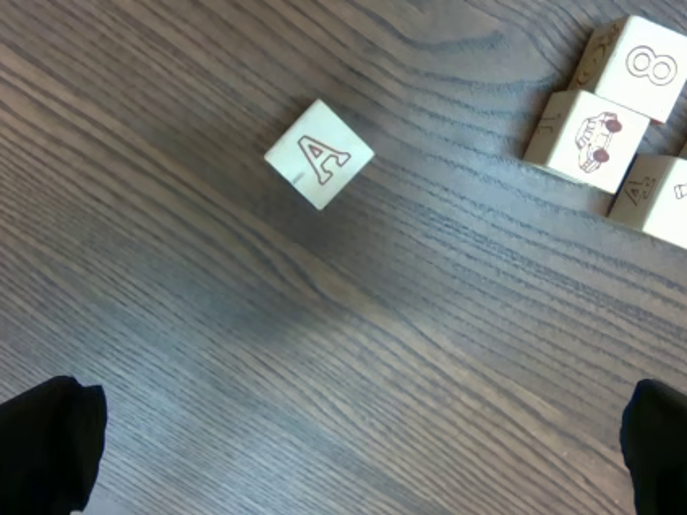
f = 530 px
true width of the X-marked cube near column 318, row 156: 29 millimetres
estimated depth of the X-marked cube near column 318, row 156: 193 millimetres
